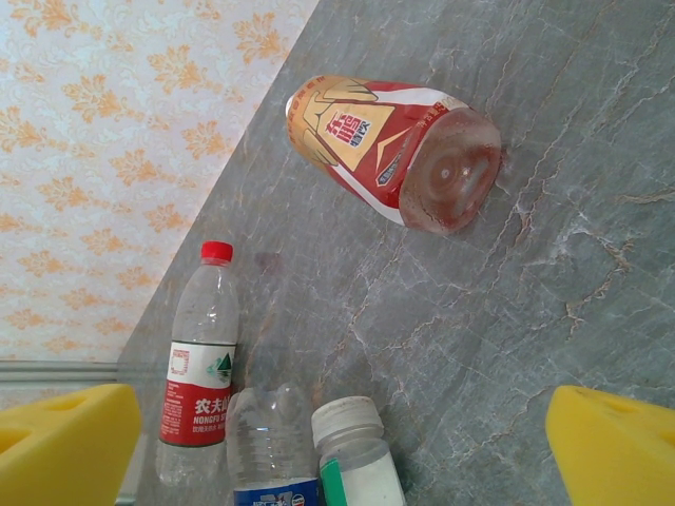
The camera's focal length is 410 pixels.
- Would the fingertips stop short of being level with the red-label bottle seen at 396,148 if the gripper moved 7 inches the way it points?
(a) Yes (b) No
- b
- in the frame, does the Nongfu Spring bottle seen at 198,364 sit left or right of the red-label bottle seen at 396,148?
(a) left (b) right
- a
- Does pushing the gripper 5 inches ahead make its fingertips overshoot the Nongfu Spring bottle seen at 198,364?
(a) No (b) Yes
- a
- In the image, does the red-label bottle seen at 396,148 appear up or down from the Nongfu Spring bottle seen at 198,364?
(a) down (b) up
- b
